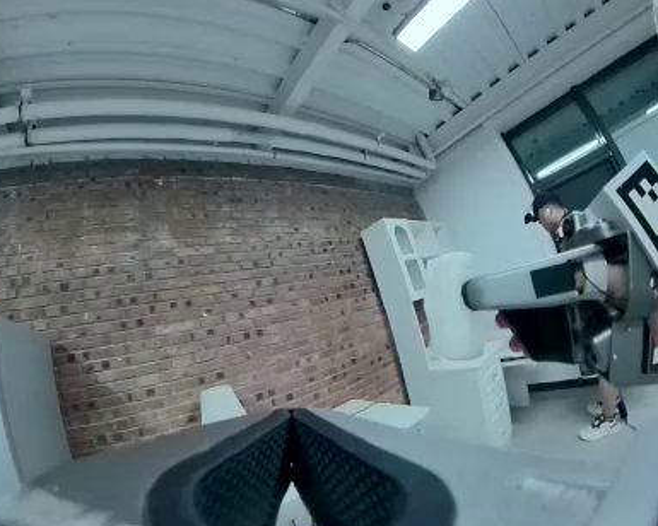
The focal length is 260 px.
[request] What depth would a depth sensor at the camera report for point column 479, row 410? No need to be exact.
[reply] That's 136 cm.
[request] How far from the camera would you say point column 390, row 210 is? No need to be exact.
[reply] Roughly 248 cm from the viewpoint.
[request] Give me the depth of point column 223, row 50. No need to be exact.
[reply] Around 119 cm.
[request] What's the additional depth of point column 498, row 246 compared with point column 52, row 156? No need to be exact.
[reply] It's 130 cm deeper.
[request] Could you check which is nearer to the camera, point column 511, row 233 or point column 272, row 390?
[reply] Point column 272, row 390 sits closer.
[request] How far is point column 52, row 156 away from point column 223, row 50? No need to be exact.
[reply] That's roughly 120 cm.
